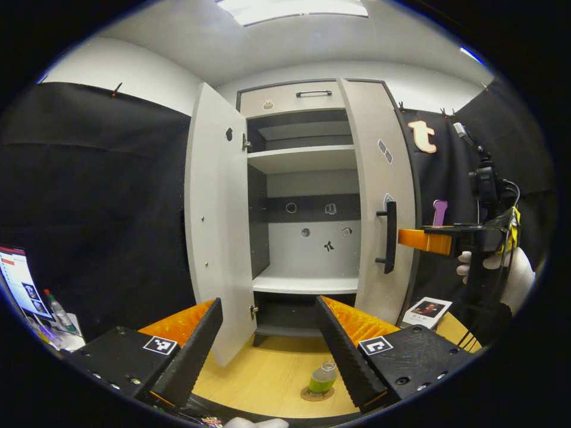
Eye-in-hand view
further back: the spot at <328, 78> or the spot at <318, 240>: The spot at <318, 240>.
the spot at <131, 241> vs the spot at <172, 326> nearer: The spot at <172, 326>.
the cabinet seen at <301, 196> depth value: 77 cm.
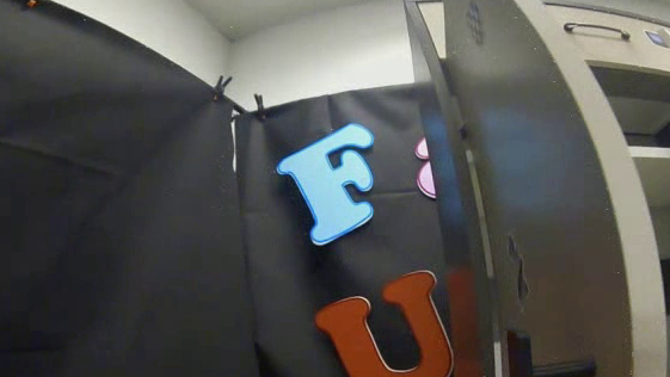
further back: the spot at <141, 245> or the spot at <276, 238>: The spot at <276, 238>.
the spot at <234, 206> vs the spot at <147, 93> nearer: The spot at <147, 93>.
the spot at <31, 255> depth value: 48 cm.
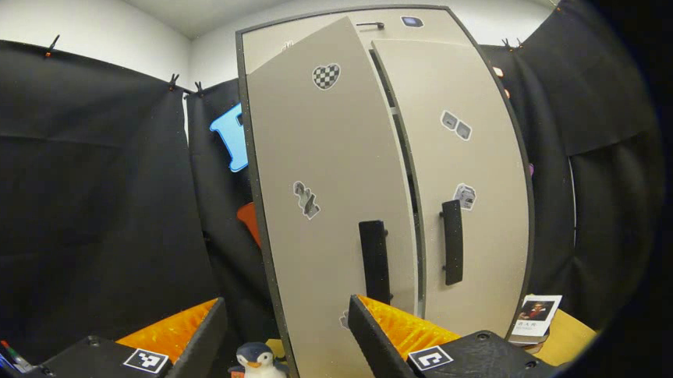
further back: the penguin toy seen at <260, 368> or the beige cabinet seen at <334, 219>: The penguin toy.
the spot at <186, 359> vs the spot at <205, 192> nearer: The spot at <186, 359>.
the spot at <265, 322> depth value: 97 cm.
